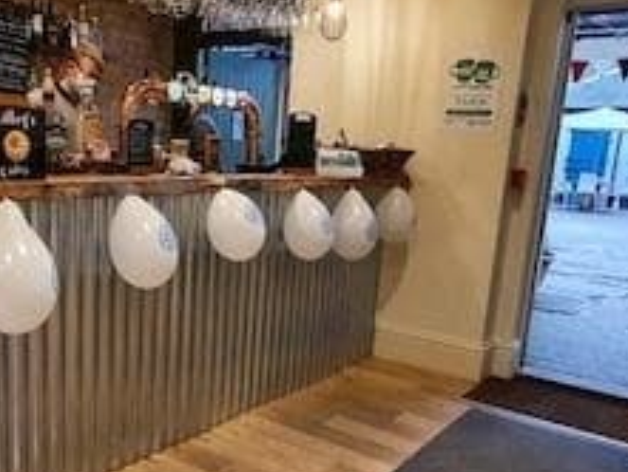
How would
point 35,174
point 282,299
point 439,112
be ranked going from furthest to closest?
point 439,112
point 282,299
point 35,174

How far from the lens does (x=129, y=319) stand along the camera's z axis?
2.28 m

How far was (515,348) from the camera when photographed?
379 centimetres

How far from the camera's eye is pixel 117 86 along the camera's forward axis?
500 cm

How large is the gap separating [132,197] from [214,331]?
2.62 ft

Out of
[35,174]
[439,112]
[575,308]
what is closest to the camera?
[35,174]

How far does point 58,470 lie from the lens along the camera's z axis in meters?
2.13

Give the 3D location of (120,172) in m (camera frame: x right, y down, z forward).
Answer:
(-0.68, -0.22, 2.31)

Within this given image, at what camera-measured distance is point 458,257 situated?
3.68 meters

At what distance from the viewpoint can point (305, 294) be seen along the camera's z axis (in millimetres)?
3221

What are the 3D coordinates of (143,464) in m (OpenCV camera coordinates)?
(-0.63, 0.84, 2.42)

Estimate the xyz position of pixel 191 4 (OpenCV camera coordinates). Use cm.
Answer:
(-50, -92, 269)

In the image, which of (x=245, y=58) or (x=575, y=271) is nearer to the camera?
(x=245, y=58)

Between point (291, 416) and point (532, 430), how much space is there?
1012 millimetres

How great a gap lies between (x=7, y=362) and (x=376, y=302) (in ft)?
7.65

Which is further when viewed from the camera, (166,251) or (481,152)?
(481,152)

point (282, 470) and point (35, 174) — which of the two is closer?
point (35, 174)

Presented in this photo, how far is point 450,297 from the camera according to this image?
3.71 m

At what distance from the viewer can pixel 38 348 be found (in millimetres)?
1984

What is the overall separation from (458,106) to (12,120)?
93.1 inches

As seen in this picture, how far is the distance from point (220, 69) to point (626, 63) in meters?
2.92

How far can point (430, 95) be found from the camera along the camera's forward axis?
3685 millimetres

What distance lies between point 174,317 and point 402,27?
6.80 ft
